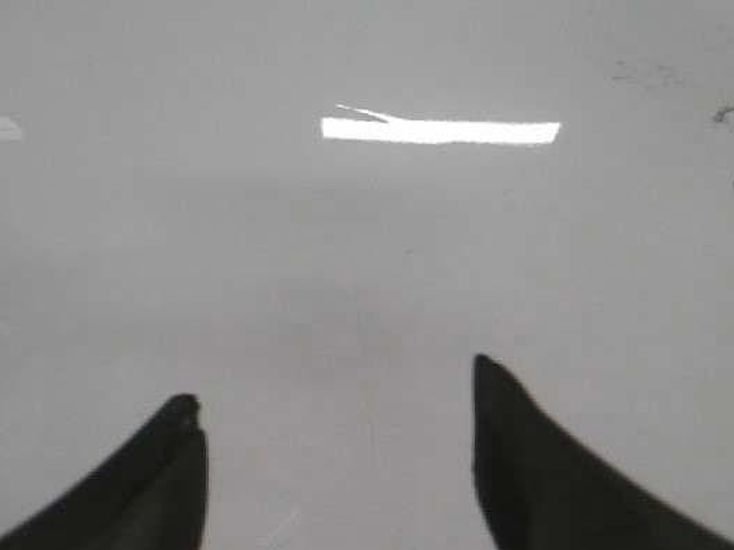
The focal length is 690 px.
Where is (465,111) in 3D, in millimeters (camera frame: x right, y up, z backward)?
(49, 81, -342)

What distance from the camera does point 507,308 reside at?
0.36 meters

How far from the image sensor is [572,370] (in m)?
0.37

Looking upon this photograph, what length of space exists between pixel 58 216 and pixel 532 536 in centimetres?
32.8

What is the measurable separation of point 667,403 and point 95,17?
350 mm

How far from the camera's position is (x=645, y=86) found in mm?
340

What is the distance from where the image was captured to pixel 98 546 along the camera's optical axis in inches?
2.79

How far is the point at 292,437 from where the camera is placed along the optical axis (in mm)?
375

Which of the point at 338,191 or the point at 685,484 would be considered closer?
the point at 338,191

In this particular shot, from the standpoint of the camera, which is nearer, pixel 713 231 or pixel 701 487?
pixel 713 231

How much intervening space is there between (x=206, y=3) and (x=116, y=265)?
0.466 ft

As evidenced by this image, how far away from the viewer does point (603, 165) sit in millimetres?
346

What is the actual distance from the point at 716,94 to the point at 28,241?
0.35 metres

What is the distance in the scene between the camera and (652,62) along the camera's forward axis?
33.7 centimetres

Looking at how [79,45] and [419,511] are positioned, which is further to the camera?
[419,511]

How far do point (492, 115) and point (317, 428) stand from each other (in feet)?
0.61

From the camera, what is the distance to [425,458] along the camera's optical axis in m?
0.38

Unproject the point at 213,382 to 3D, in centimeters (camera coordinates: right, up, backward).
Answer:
(-8.3, -5.8, -37.0)

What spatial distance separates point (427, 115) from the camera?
0.34 m

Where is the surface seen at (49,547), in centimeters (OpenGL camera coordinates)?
(-3.3, -2.8, -7.1)

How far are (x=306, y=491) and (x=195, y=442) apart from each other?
29.0 cm
